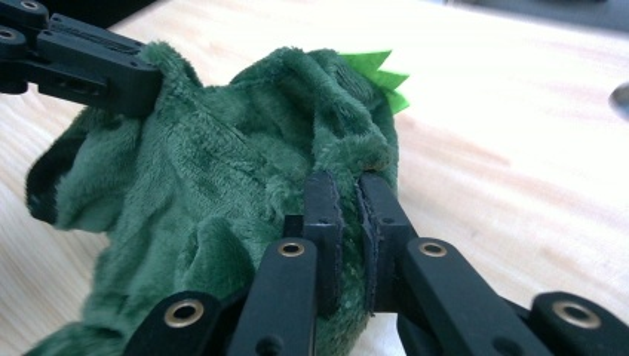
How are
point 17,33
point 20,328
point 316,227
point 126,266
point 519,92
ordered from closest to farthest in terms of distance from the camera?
point 316,227 < point 17,33 < point 126,266 < point 20,328 < point 519,92

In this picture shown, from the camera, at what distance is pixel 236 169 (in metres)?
0.122

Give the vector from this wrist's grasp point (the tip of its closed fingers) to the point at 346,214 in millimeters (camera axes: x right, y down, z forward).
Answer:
(1, 4, -18)

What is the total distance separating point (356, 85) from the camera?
12.8 centimetres

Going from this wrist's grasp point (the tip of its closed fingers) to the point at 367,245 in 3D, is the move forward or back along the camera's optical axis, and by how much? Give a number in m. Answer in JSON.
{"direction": "back", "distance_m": 0.029}

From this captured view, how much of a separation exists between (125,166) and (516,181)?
0.724 feet

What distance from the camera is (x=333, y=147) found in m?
0.102

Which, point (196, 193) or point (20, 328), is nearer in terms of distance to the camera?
point (196, 193)

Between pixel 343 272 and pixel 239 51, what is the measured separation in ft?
1.037

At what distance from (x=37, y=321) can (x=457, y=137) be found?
294 millimetres

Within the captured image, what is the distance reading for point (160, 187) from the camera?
130mm

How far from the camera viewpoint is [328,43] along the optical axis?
329 mm

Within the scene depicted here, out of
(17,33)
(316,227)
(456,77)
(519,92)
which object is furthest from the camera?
(456,77)

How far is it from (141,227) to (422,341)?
0.396 ft

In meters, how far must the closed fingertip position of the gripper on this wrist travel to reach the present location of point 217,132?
0.054

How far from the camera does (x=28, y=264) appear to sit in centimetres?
21.4

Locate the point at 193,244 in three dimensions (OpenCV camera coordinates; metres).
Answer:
(-0.044, 0.024, 0.117)

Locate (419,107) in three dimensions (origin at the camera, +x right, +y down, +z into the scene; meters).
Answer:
(0.084, -0.056, 0.257)

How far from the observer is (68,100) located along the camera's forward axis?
0.122 metres

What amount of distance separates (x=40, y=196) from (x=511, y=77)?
0.326 m

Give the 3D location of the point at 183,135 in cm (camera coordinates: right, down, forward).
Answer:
(-5.0, -1.6, 12.4)

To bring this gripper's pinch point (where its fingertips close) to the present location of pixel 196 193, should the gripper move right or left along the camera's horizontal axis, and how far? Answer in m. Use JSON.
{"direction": "left", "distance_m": 0.053}

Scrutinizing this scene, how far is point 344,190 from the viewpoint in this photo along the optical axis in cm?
9.7

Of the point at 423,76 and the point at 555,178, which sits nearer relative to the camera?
the point at 555,178

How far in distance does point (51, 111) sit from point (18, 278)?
7.33 inches

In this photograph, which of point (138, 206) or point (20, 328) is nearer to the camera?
point (138, 206)

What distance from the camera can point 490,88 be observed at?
0.260m
